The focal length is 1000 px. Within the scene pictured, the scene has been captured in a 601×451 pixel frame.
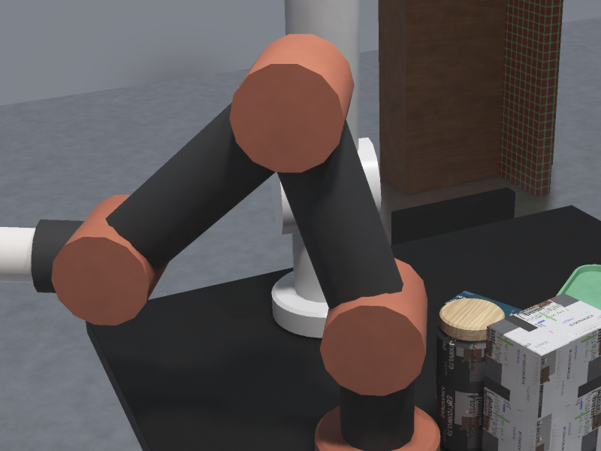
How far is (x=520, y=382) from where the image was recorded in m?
0.852

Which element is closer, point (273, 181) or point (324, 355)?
point (324, 355)

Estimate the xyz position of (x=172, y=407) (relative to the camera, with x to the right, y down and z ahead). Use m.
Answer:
(-0.135, 0.191, 1.053)

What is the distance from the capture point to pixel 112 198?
37.66 inches

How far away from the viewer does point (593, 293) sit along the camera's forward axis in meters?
1.238

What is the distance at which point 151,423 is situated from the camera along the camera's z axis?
3.370ft

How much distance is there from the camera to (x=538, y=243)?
4.544ft

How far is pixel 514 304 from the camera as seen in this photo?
1226 mm

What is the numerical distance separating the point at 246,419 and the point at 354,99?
0.357 metres

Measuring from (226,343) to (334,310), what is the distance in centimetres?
33.4

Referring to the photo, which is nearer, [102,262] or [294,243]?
[102,262]

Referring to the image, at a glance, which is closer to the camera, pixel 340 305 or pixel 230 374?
pixel 340 305

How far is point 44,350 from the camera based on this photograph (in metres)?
2.821

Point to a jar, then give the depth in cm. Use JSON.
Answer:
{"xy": [462, 371], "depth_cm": 91.5}

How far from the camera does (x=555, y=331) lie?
855 mm

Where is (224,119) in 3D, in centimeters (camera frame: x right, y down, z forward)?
(-6.2, -8.7, 82.2)

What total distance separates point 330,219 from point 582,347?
0.796ft

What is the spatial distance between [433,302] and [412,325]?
41.0 cm
